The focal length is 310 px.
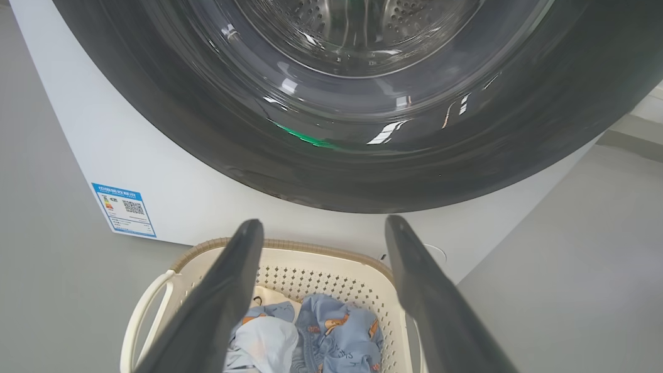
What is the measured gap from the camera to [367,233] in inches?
17.71

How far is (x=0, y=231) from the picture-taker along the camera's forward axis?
46.2 centimetres

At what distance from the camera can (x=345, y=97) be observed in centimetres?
33.0

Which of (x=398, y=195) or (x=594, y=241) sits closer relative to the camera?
(x=398, y=195)

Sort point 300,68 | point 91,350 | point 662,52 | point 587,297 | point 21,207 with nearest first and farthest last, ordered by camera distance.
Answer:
point 662,52
point 300,68
point 91,350
point 21,207
point 587,297

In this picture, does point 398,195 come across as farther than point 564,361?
No

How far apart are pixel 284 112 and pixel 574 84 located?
0.25 m

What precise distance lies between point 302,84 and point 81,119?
9.86 inches

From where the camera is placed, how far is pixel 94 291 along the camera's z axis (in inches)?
17.26

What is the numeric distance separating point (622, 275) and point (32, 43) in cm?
106.0

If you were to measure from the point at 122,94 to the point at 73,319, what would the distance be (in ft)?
1.05

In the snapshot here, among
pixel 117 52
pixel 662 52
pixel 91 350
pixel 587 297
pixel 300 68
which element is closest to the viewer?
pixel 662 52

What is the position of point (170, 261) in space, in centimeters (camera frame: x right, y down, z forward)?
(-24.9, 11.6, 49.0)

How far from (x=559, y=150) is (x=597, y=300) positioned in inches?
21.30

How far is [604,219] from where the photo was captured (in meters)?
0.80

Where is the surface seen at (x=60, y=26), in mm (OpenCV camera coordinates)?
(-246, -145, 267)

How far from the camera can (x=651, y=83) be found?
0.21m

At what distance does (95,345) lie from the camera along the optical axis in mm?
395

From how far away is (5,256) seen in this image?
0.44m

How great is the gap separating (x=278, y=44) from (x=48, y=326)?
457mm

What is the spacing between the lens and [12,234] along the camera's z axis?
46.3 centimetres

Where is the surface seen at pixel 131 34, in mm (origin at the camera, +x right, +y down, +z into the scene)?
(-167, -127, 252)

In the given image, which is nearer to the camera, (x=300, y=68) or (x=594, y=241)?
(x=300, y=68)
